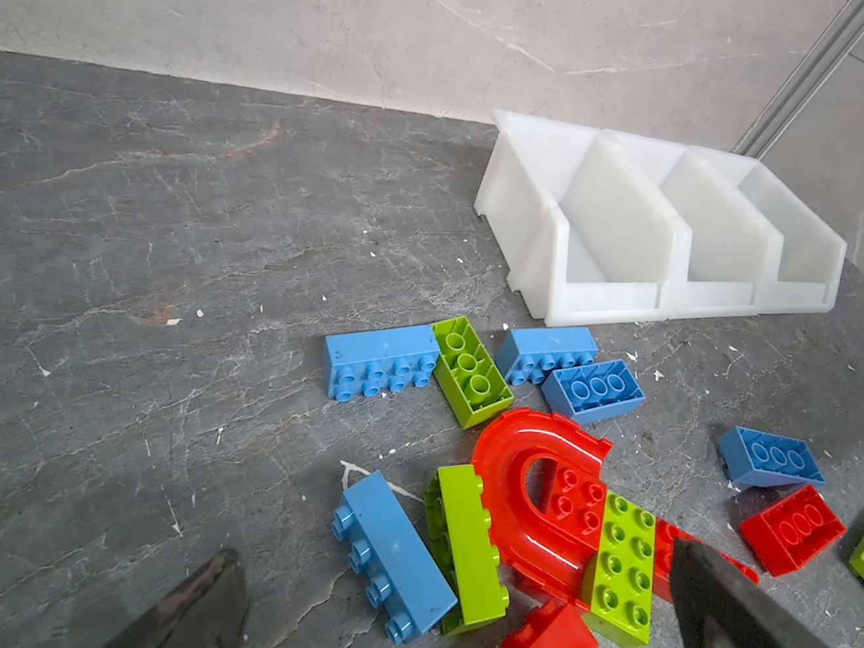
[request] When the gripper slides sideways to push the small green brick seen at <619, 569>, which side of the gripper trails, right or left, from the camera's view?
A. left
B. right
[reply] A
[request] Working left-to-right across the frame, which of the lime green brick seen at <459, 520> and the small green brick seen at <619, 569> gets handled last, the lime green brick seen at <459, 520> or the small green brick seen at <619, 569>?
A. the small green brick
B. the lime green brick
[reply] A
